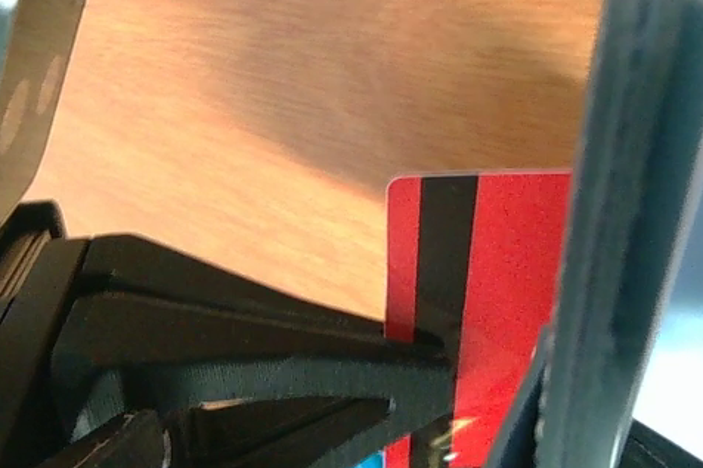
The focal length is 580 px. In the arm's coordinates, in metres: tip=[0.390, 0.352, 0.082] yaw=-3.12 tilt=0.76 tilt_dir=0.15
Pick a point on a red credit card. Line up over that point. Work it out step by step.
Red credit card: pixel (476, 239)
Where the gripper would land: (532, 303)
Gap right in the image ≈ -0.011 m
Gap up in the image ≈ 0.015 m
Image right, in the arm's axes = (cos(yaw), sin(yaw)) = (cos(-3.12), sin(-3.12)) = (-1.000, -0.022)
Image up, in the arm's axes = (-sin(yaw), cos(yaw)) = (0.022, -1.000)
Move = gap right × image right + gap up × image up = -0.011 × (-1.000, -0.022) + 0.015 × (0.022, -1.000) = (0.011, -0.015) m
New position = tip + move = (0.390, 0.352) + (0.011, -0.015) = (0.401, 0.337) m
Length of the move = √(0.011² + (-0.015)²) = 0.019 m
Lined up to begin with (within 0.02 m)? 0.019 < 0.02, so yes
